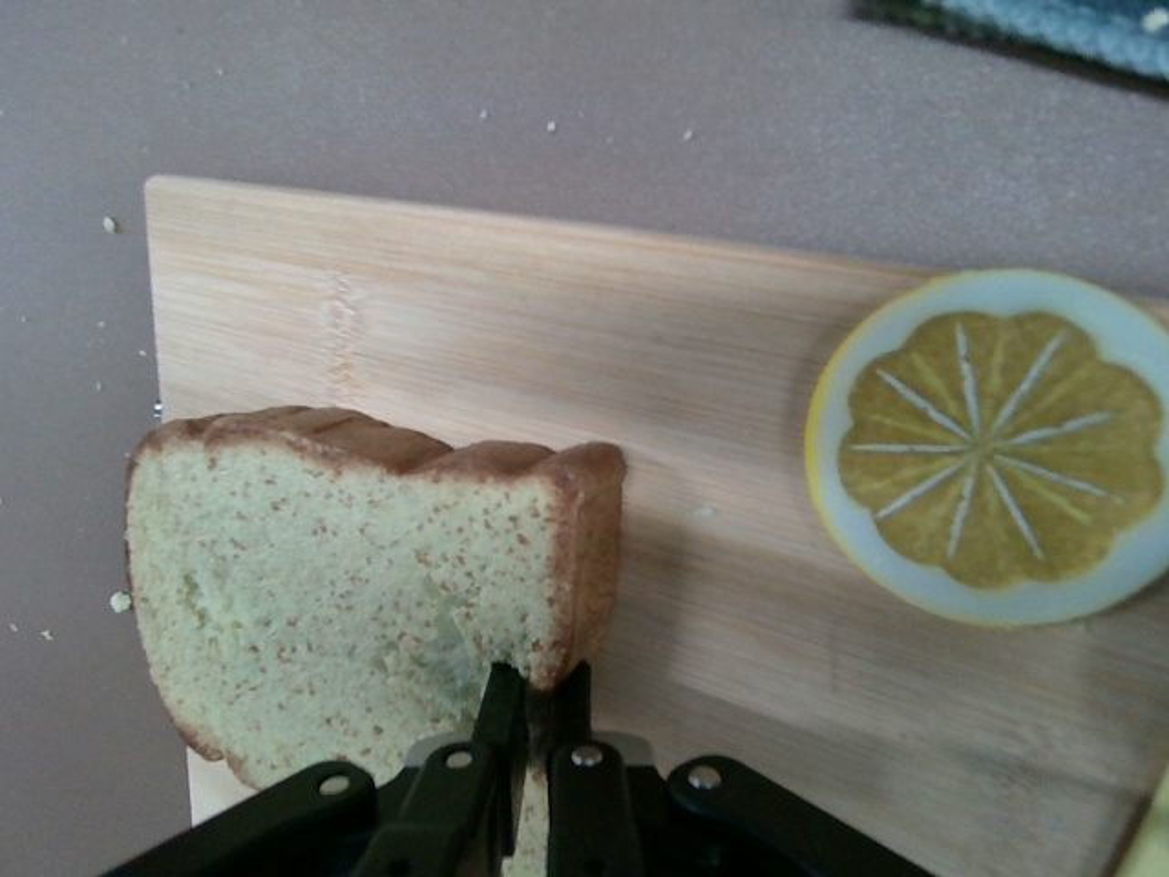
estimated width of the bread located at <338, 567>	86 millimetres
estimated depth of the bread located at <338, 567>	159 millimetres
